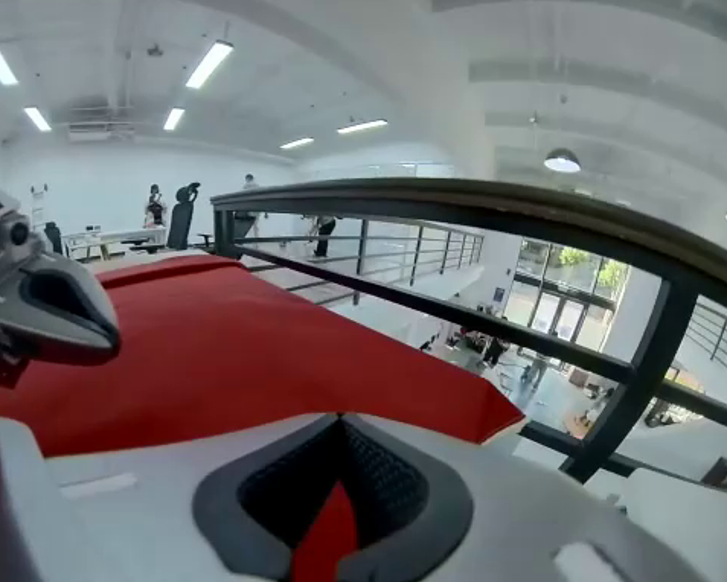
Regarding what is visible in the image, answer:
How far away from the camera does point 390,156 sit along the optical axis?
17.092ft

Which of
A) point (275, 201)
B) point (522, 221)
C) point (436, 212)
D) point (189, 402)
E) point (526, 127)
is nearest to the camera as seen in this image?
point (189, 402)

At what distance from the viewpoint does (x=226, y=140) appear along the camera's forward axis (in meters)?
5.028

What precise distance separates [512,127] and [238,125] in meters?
6.739

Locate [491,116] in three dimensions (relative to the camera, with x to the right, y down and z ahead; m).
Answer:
(2.700, -3.604, 3.875)

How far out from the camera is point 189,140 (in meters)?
4.376

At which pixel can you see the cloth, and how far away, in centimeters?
(247, 342), 30.5 centimeters

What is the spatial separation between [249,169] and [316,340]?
7487mm

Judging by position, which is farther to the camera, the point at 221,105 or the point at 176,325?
the point at 221,105

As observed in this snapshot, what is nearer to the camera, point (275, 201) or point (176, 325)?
point (176, 325)

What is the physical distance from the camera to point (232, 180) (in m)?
5.659

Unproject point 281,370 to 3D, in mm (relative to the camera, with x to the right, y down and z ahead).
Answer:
(-99, 97, 258)

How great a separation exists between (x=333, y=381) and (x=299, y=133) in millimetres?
7706

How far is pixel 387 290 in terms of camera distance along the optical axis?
509 mm

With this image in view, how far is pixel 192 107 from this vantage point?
3.812 metres

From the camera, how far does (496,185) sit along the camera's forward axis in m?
0.332

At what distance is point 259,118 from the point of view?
5148 millimetres

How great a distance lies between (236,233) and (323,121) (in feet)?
15.135
